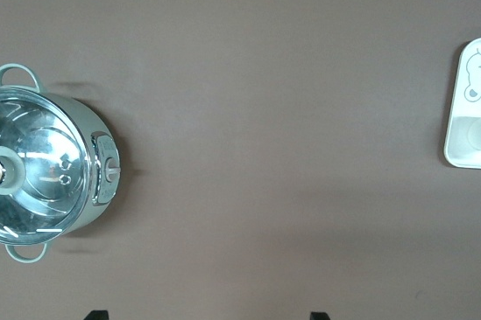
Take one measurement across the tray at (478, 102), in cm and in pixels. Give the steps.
Real size ≈ 22.1 cm
Edge pixels: (475, 39), (475, 168)
Size in the image = 168 - 39 = 129 px
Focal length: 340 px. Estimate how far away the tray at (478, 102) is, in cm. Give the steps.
Depth = focal length × real size / size in the image = 340 × 22.1 / 129 = 58.2 cm
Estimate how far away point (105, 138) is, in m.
0.560
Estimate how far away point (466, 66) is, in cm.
58.8
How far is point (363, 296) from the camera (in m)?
0.668
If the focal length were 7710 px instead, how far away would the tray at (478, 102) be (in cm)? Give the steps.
Depth = focal length × real size / size in the image = 7710 × 22.1 / 129 = 1320.9 cm
